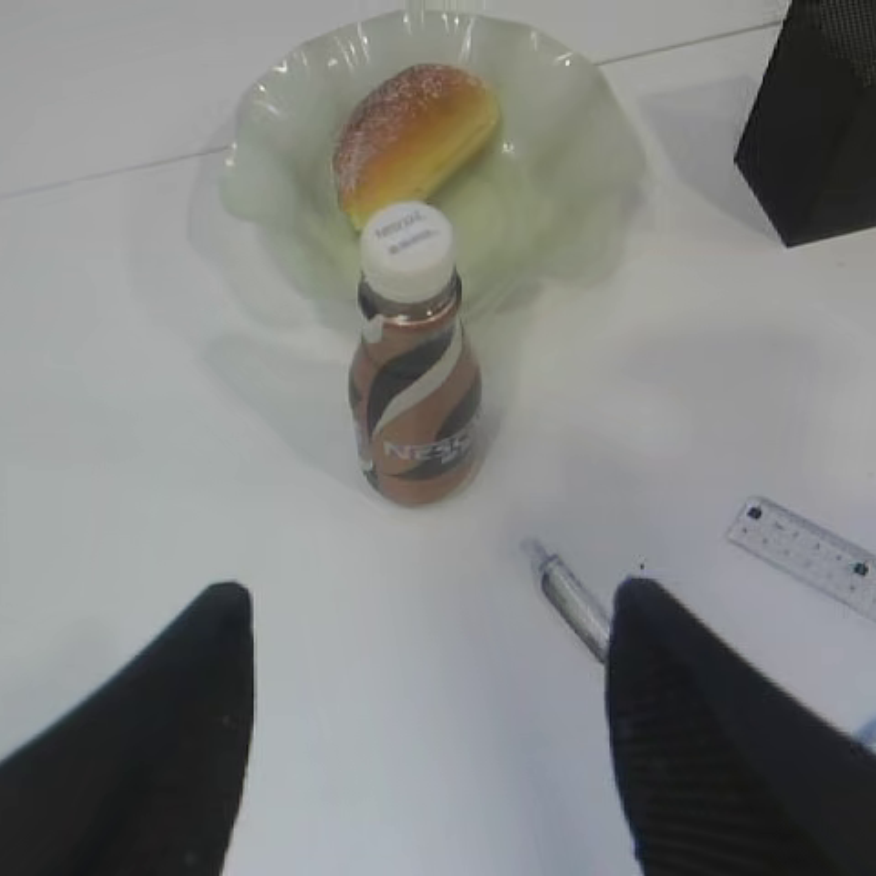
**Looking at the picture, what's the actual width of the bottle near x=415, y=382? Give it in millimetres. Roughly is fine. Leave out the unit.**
46

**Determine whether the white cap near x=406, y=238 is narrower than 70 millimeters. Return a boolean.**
True

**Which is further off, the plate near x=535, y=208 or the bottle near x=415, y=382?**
plate

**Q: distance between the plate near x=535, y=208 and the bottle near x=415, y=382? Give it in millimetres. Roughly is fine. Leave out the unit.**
216

